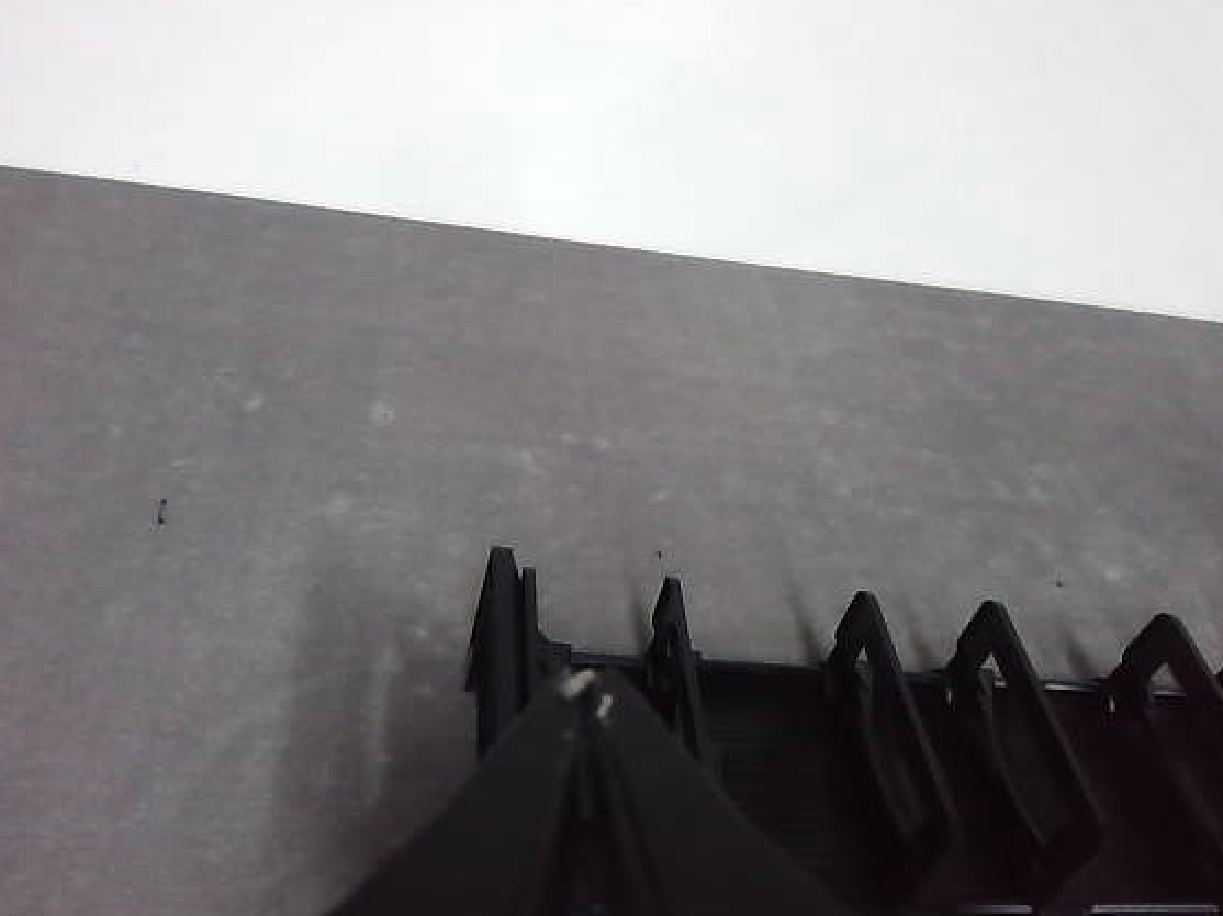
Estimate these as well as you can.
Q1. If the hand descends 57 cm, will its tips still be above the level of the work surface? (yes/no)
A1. No

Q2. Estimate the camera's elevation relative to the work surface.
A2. 35.7 cm

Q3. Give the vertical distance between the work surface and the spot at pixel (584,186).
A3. 4.3 cm

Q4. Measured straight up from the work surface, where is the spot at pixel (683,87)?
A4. 11.8 cm

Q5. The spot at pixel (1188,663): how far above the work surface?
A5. 7.0 cm

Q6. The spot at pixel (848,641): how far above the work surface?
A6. 5.1 cm

